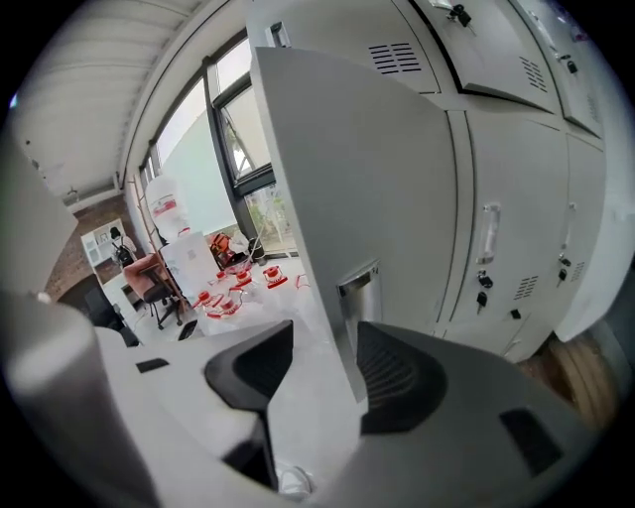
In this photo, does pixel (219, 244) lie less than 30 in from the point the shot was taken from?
Nope
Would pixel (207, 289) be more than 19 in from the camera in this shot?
Yep
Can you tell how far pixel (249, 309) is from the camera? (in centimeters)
64.8 cm
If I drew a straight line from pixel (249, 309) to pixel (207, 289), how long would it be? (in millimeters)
548 mm
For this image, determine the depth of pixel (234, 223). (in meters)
1.451 m
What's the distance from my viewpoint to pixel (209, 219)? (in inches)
61.5 in
